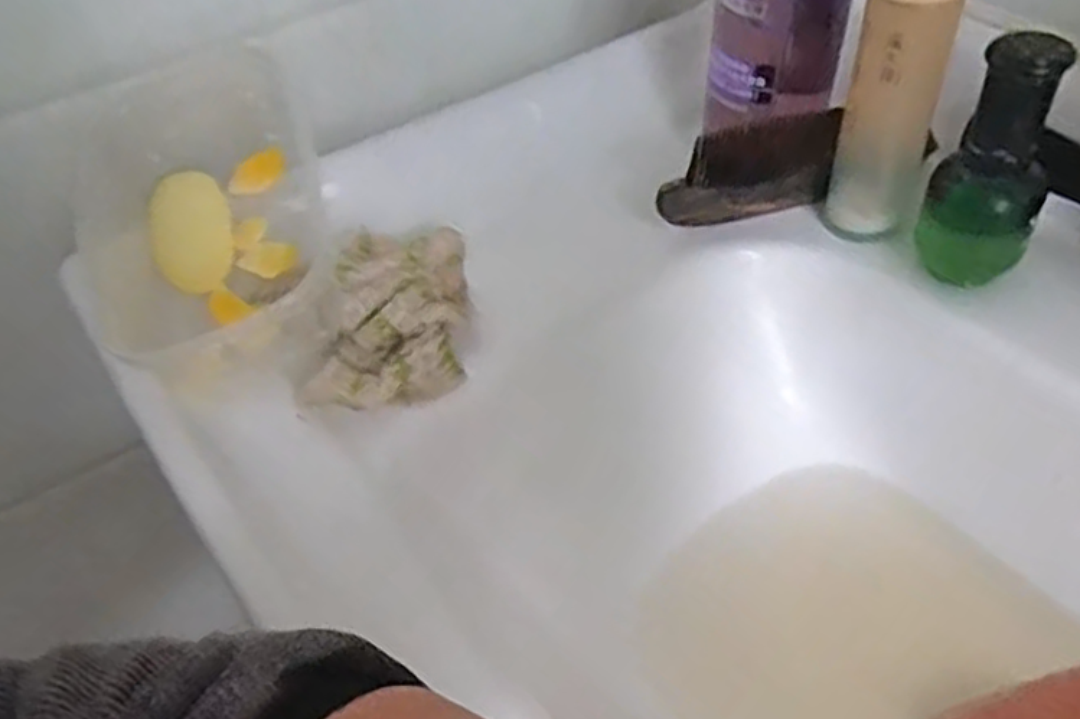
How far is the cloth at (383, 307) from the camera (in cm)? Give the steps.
Edges: (367, 231), (367, 411)
Actual size: about 8.5 cm
Apparent size = 411 - 231 = 180 px
Focal length: about 920 px
Depth = focal length * actual size / apparent size = 920 * 8.5 / 180 = 43.4 cm
